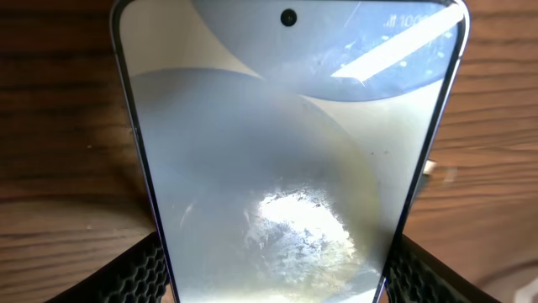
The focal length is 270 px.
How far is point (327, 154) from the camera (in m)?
0.07
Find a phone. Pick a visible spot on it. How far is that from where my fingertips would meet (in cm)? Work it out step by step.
Where the fingertips would meet: at (266, 248), depth ~ 9.5 cm
Phone: at (287, 92), depth ~ 6.4 cm
Ahead = object depth - fingertip depth = 6.4 - 9.5 = -3.1 cm
Right of the fingertips ~ 0.5 cm
Down from the fingertips ~ -4.8 cm
Straight-line distance = sqrt(ahead**2 + right**2 + down**2) = sqrt((-3.1)**2 + 0.5**2 + (-4.8)**2) = 5.7 cm
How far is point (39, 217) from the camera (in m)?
0.08
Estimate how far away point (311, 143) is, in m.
0.07
